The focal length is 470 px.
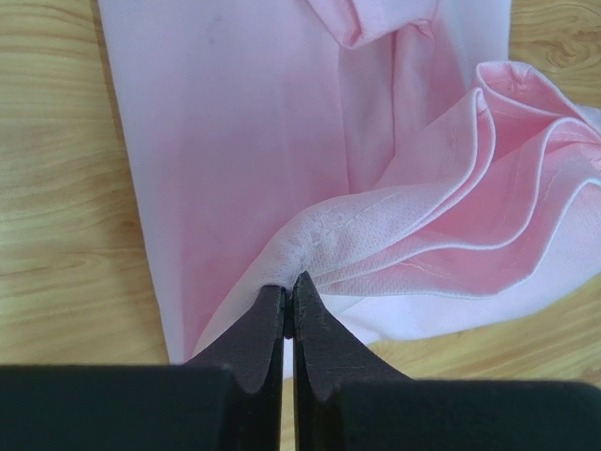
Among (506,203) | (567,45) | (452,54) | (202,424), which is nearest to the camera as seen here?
(202,424)

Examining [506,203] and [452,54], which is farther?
[452,54]

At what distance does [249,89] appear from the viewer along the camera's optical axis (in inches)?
8.96

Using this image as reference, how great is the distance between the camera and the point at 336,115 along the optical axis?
0.811 ft

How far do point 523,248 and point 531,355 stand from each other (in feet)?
0.920

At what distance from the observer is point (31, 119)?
19.1 cm

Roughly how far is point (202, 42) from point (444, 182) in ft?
0.428

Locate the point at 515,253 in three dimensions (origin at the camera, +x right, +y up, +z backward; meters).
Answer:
(0.078, -0.010, -0.170)

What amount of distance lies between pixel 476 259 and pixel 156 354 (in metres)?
0.168

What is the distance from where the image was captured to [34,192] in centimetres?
19.8

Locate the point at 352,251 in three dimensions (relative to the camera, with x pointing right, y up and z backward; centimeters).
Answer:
(1.6, -0.8, -14.4)

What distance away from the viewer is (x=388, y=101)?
256 mm

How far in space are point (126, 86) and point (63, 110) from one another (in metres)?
0.028

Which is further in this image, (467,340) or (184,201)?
(467,340)

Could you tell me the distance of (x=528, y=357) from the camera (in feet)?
1.314

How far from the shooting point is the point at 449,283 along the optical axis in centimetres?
15.8

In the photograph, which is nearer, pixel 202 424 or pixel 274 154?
pixel 202 424

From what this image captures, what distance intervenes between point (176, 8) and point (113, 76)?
41 millimetres

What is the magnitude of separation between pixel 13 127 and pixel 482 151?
18.8cm

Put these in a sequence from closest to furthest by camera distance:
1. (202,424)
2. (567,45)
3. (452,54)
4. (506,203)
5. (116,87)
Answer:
(202,424), (506,203), (116,87), (452,54), (567,45)

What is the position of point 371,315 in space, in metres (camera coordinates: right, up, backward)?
(0.026, -0.033, -0.174)

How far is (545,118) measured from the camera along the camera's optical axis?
0.602 feet

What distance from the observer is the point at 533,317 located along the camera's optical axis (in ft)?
1.279
